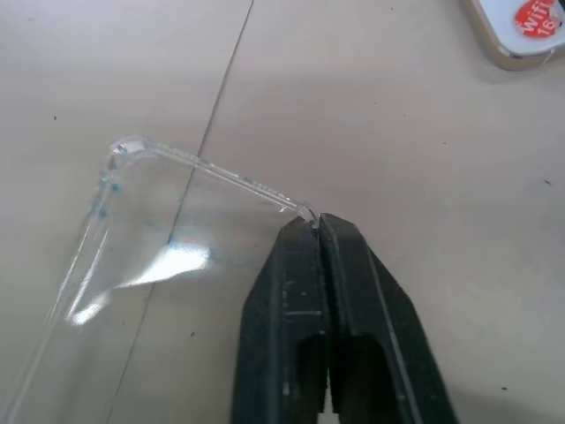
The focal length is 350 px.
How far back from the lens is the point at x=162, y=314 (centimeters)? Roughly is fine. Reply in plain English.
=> The camera is separated from the point at x=162, y=314 by 11 cm.
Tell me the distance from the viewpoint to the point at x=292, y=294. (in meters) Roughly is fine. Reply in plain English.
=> The distance between the lens and the point at x=292, y=294 is 0.06 m.
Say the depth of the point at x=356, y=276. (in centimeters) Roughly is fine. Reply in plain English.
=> From the lens, the point at x=356, y=276 is about 7 cm away.
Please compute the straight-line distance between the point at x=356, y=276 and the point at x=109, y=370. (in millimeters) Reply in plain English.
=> From the point at x=356, y=276 to the point at x=109, y=370 it is 85 mm.
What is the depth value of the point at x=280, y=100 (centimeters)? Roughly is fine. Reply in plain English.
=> In camera coordinates, the point at x=280, y=100 has a depth of 12 cm.
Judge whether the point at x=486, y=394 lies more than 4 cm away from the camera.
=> Yep
